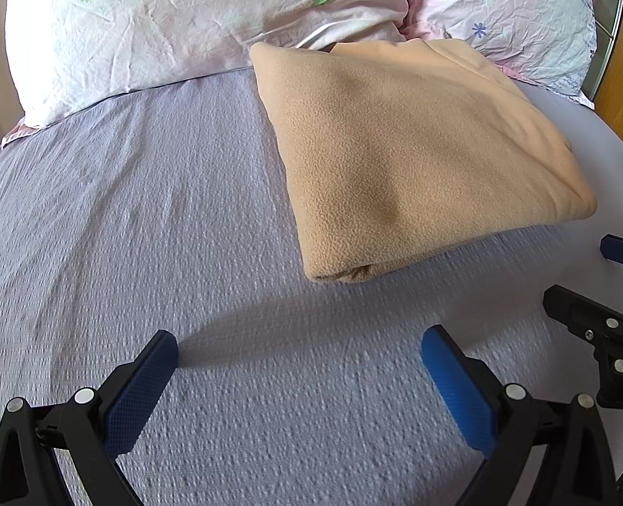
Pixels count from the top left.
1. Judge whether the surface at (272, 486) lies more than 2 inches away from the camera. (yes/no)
Yes.
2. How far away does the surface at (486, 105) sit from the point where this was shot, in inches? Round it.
Roughly 6 inches.
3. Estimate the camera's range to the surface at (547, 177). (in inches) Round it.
Roughly 5 inches.
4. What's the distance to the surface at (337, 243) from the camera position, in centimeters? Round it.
Roughly 10 centimeters.
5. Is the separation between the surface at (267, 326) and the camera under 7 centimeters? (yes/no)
No.
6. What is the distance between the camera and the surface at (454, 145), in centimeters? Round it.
Roughly 13 centimeters.
